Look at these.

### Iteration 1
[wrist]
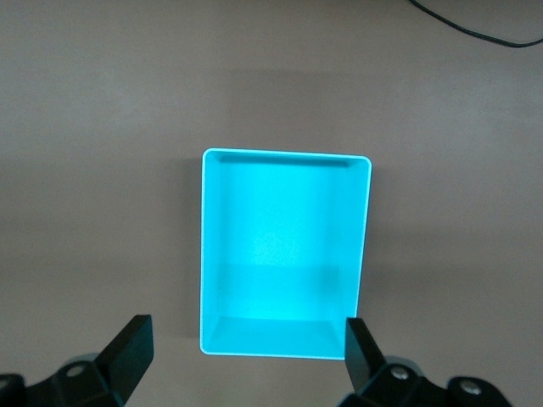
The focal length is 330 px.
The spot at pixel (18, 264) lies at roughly 55 centimetres from the camera.
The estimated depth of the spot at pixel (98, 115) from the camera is 51 centimetres.
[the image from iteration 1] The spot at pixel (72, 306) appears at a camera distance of 56 centimetres.

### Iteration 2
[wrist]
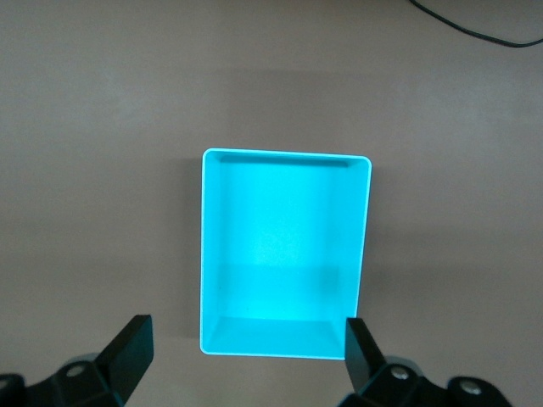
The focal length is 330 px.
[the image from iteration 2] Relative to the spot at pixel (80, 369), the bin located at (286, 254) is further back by 44 centimetres.

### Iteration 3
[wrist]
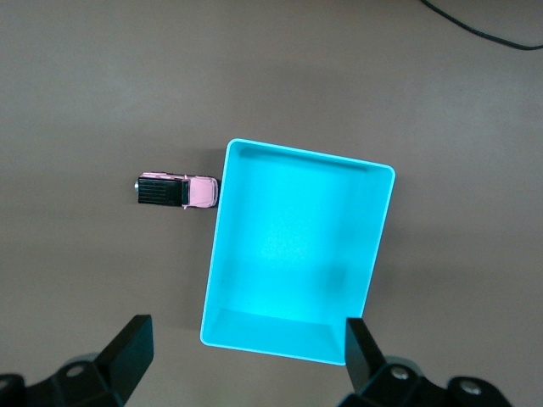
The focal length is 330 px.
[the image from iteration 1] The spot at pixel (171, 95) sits 51 centimetres from the camera.
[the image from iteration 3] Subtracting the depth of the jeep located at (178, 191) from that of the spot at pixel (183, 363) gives 12 centimetres.
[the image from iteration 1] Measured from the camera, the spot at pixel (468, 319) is 57 centimetres away.
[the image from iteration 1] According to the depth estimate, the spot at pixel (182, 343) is 58 centimetres from the camera.
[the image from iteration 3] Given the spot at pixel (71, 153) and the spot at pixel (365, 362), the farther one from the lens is the spot at pixel (71, 153).
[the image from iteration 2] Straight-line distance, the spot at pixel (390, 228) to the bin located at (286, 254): 18 centimetres.
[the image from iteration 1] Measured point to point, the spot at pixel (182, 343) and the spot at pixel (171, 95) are 42 centimetres apart.
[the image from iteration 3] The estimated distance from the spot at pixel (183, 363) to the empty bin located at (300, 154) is 42 centimetres.
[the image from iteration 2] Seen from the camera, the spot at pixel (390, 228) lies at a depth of 54 centimetres.
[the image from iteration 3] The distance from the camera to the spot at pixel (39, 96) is 50 centimetres.
